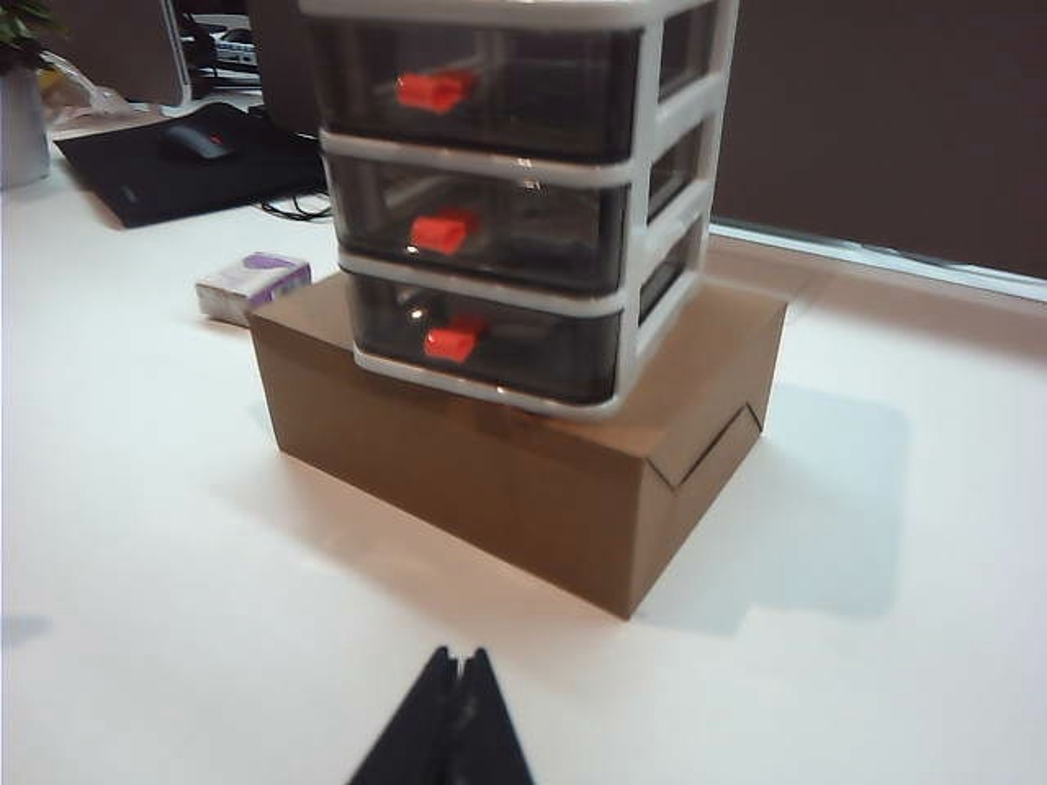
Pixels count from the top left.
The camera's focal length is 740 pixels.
So the gripper opens to 9 centimeters. Is the drawer at pixel column 529, row 233 too wide for it? (Y/N) Answer: N.
what move in the camera's directions, left/right, up/down and forward/back, gets the brown cardboard box at pixel column 591, row 506 to where the drawer at pixel column 529, row 233 is? Measure in cm. Answer: 2.6 centimeters left, 10.6 centimeters up, 3.9 centimeters back.
